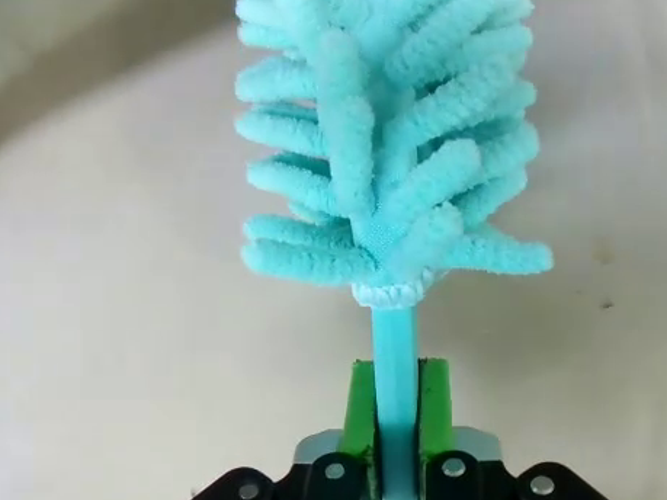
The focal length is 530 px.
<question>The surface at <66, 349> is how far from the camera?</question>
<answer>The estimated depth of the surface at <66, 349> from the camera is 0.274 m.</answer>
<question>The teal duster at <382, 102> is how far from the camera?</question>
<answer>The estimated depth of the teal duster at <382, 102> from the camera is 0.101 m.</answer>
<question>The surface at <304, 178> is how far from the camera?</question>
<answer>The estimated depth of the surface at <304, 178> from the camera is 0.111 m.</answer>
